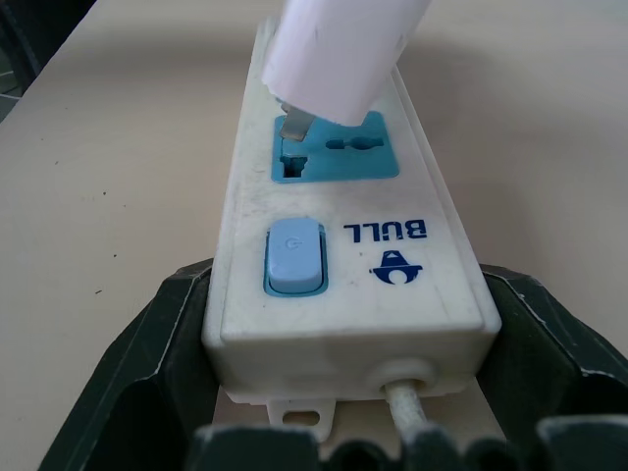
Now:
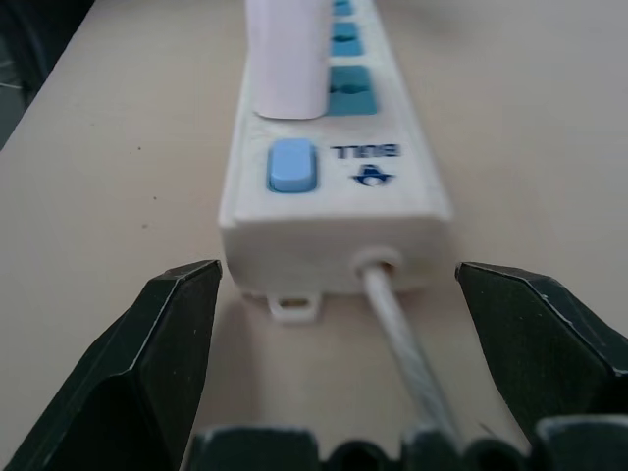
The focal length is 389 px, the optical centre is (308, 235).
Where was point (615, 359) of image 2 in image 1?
on the gripper
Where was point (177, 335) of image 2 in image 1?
on the gripper
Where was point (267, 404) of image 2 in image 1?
out of view
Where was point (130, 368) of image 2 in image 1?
on the gripper
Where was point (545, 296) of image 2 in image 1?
on the gripper
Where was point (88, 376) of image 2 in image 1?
on the gripper
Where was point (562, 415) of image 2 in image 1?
on the gripper
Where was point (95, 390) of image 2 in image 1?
on the gripper
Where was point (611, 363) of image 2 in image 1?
on the gripper
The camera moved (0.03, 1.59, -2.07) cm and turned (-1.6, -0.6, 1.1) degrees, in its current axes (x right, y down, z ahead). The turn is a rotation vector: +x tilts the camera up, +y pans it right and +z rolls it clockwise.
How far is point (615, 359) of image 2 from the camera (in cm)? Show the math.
Same point in image 1: it moves with the camera, so can't triangulate
Estimated depth: about 5.8 cm
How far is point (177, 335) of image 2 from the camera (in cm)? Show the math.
Same point in image 1: it moves with the camera, so can't triangulate
Estimated depth: about 7.0 cm
